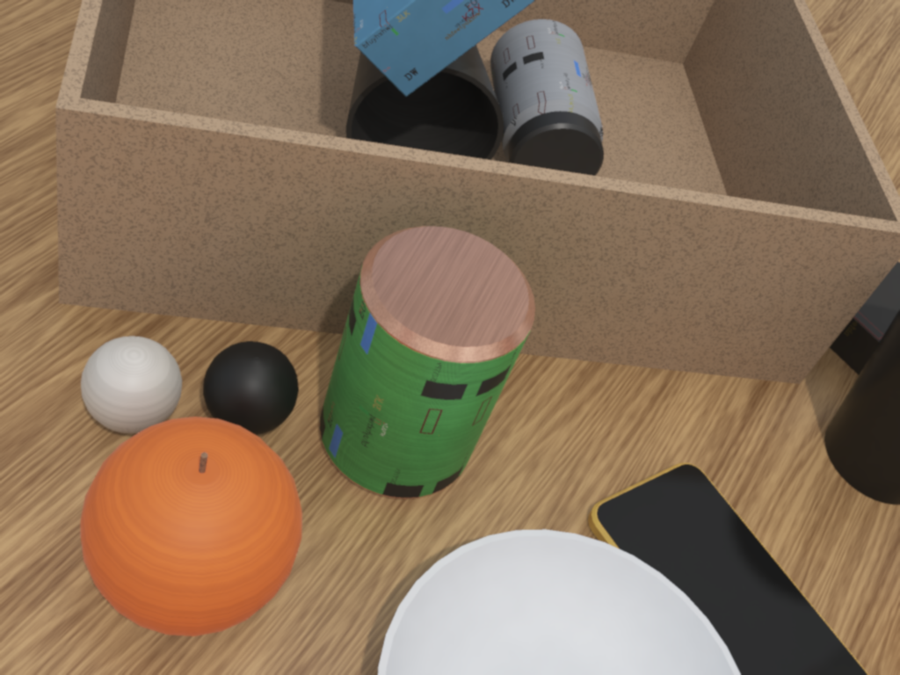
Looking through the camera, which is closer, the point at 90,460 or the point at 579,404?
the point at 90,460

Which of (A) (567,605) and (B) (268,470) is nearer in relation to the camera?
(B) (268,470)

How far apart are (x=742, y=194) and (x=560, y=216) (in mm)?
233

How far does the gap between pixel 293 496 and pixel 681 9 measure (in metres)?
0.503

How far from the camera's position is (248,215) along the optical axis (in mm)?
495

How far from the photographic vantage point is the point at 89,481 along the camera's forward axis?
0.474m

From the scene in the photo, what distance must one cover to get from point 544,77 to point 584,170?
0.060 meters

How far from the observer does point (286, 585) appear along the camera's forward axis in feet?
1.529

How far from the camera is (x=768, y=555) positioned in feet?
1.739

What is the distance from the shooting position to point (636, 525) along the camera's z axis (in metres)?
0.522

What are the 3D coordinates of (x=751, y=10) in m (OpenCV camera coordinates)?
(0.195, -0.211, 0.711)

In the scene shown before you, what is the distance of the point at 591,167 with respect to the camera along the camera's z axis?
25.54 inches

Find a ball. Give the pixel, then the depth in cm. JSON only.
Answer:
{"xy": [251, 387], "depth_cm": 47.9}

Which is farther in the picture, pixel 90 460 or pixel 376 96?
pixel 376 96

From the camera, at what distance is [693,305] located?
1.853 ft

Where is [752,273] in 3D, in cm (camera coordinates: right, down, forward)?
(15.1, -3.2, 54.9)

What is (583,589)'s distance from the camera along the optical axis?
0.481 metres

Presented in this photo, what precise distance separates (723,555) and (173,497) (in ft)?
0.876
